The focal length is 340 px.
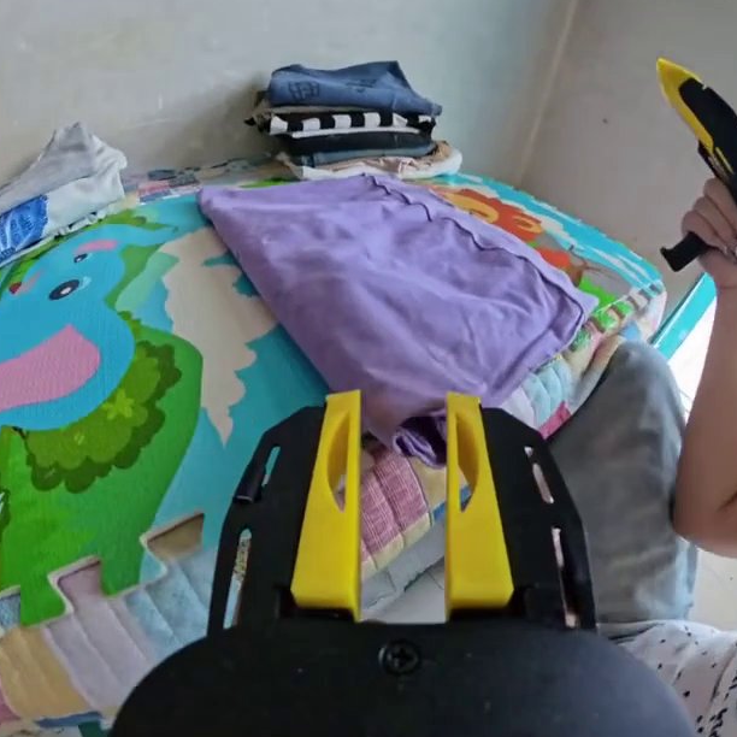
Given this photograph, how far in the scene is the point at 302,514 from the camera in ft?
0.250

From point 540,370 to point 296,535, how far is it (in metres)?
0.344

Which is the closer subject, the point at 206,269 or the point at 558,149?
the point at 206,269

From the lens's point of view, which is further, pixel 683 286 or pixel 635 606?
pixel 683 286

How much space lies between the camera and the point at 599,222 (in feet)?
4.967

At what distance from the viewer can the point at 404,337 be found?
278mm

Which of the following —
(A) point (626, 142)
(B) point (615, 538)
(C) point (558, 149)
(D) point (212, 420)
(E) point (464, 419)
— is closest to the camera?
(E) point (464, 419)

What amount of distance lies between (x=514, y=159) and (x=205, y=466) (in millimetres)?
2231

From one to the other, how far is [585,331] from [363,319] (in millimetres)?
312

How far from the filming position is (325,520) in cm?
7.4

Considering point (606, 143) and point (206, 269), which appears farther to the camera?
point (606, 143)

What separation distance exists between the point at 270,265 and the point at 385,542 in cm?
29.2

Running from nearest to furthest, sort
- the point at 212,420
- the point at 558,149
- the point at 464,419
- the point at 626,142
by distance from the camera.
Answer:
the point at 464,419
the point at 212,420
the point at 626,142
the point at 558,149

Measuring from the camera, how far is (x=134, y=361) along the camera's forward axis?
0.289 metres

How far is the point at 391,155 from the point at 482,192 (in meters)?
0.272

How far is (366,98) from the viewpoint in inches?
27.41

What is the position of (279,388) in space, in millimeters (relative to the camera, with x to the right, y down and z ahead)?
(-75, 16, 283)

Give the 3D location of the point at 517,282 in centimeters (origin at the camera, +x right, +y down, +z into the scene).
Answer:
(18.4, -11.1, 39.1)

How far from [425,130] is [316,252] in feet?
2.407

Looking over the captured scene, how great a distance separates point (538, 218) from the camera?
0.733 metres

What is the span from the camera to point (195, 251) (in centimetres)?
46.0

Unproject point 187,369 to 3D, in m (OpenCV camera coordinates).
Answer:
(-0.166, -0.001, 0.288)

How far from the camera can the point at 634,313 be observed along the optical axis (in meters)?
0.456
